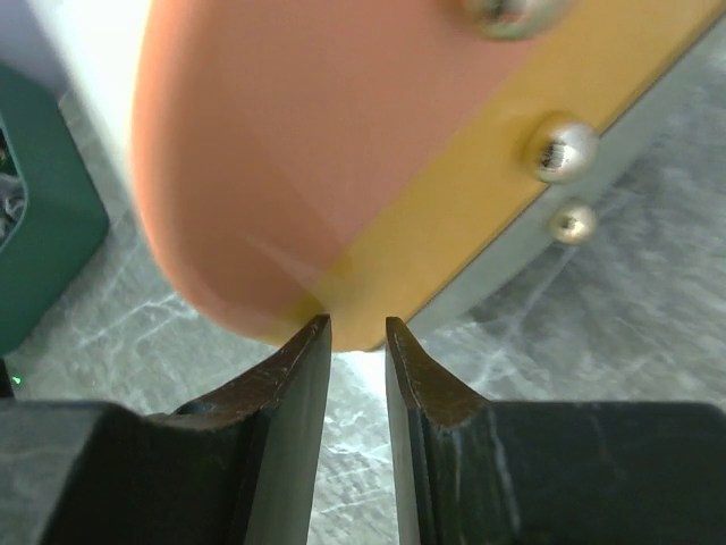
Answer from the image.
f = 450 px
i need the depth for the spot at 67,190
Approx. 44.5 cm.
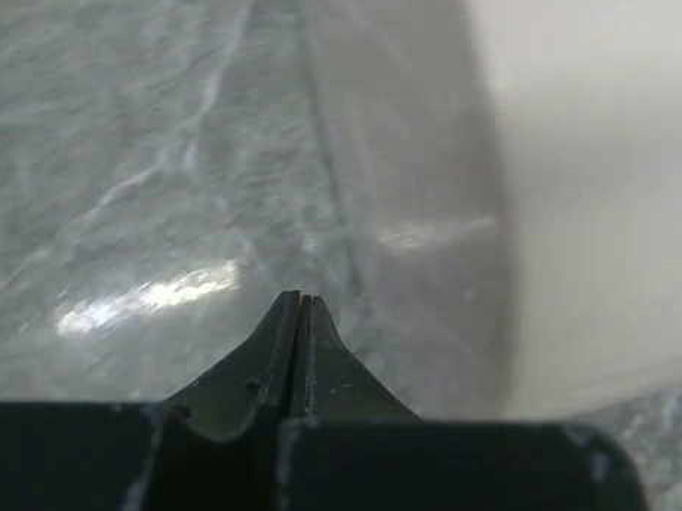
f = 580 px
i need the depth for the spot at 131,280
Approx. 33.5 cm.
